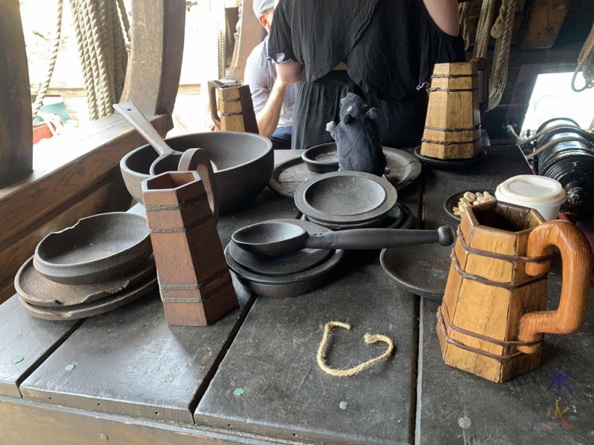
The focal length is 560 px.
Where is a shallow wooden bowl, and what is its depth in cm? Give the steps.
Position in the image: (94, 249)
Edges: (35, 265), (148, 234)
Size in the image = √((148 - 35)² + (265 - 234)²) = 117 px
Physical size ≈ 16.4 cm
Distance from the camera = focal length × physical size / size in the image = 560 × 16.4 / 117 = 78.5 cm
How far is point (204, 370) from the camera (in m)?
0.63
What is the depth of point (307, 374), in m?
0.62
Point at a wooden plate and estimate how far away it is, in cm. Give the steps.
Position in the image: (302, 173)
Edges: (271, 178), (421, 165)
Size in the image = √((421 - 271)² + (178 - 165)²) = 151 px
Physical size ≈ 28.4 cm
Distance from the camera = focal length × physical size / size in the image = 560 × 28.4 / 151 = 105.3 cm
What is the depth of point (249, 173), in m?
0.89
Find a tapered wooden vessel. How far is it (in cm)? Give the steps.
Position in the image: (187, 250)
Edges: (169, 171), (203, 325)
Size in the image = √((203 - 169)² + (325 - 171)²) = 158 px
Physical size ≈ 18.7 cm
Distance from the camera = focal length × physical size / size in the image = 560 × 18.7 / 158 = 66.3 cm
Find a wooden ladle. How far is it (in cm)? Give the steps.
Position in the image: (342, 239)
Edges: (233, 239), (454, 236)
Size in the image = √((454 - 233)² + (239 - 236)²) = 221 px
Physical size ≈ 28.7 cm
Distance from the camera = focal length × physical size / size in the image = 560 × 28.7 / 221 = 72.7 cm
